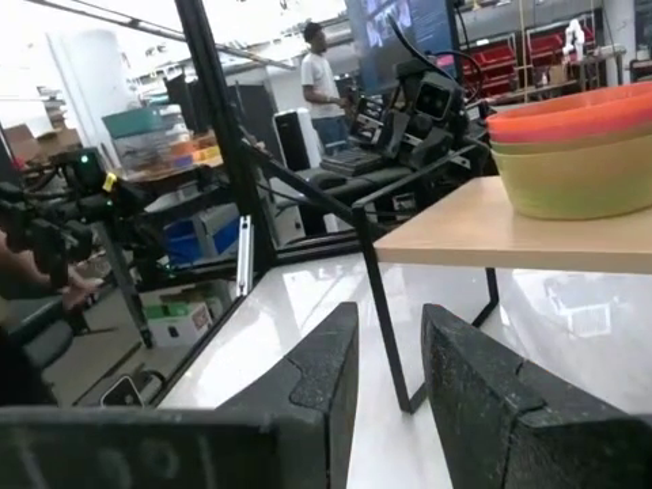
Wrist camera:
**Distance of the spot at pixel (290, 357) from camera < 10 centimeters? (yes/no)**
Yes.

**Distance of the spot at pixel (253, 159) from camera < 110 centimeters? (yes/no)**
Yes.

**Distance of the spot at pixel (584, 235) from camera < 10 centimeters? (yes/no)**
No.

**Distance of the spot at pixel (454, 132) from camera < 100 centimeters? (yes/no)**
Yes.

**Distance of the spot at pixel (552, 23) from camera < 700 centimeters? (yes/no)**
Yes.

**Distance of the spot at pixel (507, 129) from camera < 20 centimeters? (yes/no)**
No.

**Quick one: depth of the spot at pixel (144, 26)?**
374.2 centimeters.

